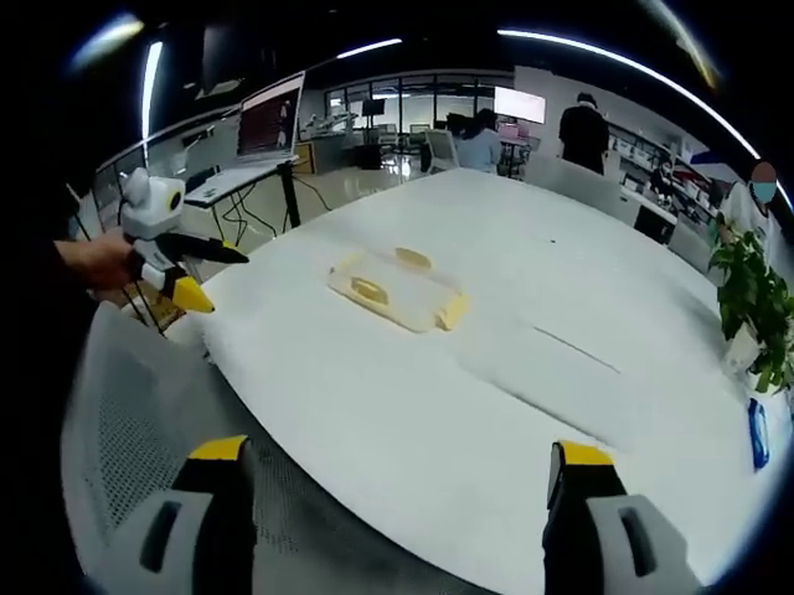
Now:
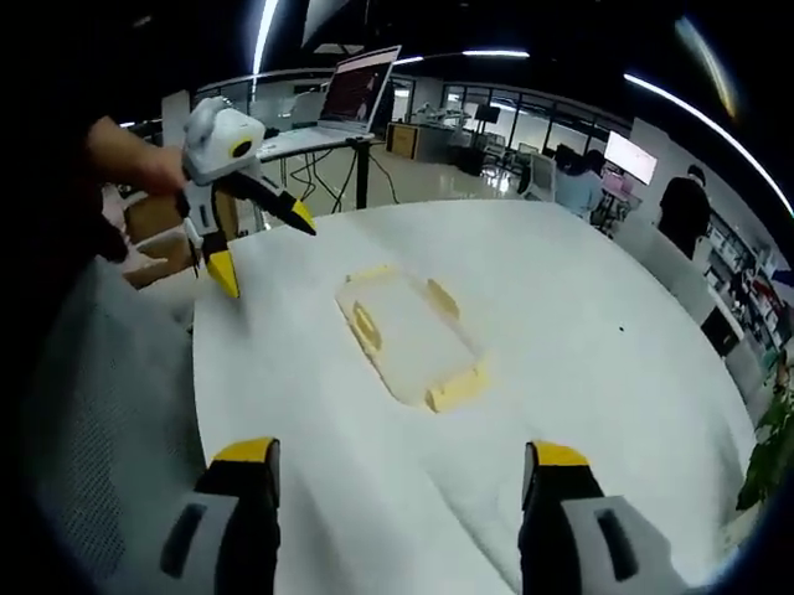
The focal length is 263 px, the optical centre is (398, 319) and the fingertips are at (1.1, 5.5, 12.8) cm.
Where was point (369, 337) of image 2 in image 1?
[375, 298]
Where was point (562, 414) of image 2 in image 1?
[539, 307]
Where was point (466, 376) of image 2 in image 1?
[456, 300]
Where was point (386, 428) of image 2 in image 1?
[420, 352]
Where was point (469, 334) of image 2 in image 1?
[444, 274]
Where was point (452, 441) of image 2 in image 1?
[470, 344]
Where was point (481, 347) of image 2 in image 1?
[457, 280]
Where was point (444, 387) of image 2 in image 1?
[446, 310]
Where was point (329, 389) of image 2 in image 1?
[362, 344]
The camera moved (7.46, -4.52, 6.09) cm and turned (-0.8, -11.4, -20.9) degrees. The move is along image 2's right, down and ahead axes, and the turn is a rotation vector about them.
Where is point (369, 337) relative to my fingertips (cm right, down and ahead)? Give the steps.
In image 1: (375, 298)
Lens distortion: small
Corrected for the turn = (375, 298) rotated by (0.8, 11.4, 20.9) degrees = (436, 297)
Parallax in x = 436 - 369 = 67 px
Pixels from centre = 436 - 398 = 38 px
Depth = (focal length * move right - pixels from centre * move ahead) / parallax = (263 * 7.46 - 38 * 6.09) / 67 = (1961.98 - 231.42) / 67 = 1730.56 / 67 = 25.8 cm
Right of the camera = (x - centre x) * depth / focal length = (369 - 398) * 25.8 / 263 = -2.8 cm
Down from the camera = (y - centre y) * depth / focal length = (337 - 319) * 25.8 / 263 = 1.8 cm
Offset = (right, down, depth) - fingertips = (-2.8, 1.8, 25.8) - (1.1, 5.5, 12.8) = (-3.9, -3.7, 13.0) cm
If I closed now, would that point be between the fingertips? no
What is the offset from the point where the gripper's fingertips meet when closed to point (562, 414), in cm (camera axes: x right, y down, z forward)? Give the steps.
In image 1: (539, 307)
Lens distortion: too large to triangulate
Depth: about 22.8 cm
Right of the camera: about 17.6 cm
Down from the camera: about 10.2 cm
Offset = (right, down, depth) - fingertips = (17.6, 10.2, 22.8) - (1.1, 5.5, 12.8) = (16.5, 4.7, 10.0) cm
If I closed now, would that point be between the fingertips? no
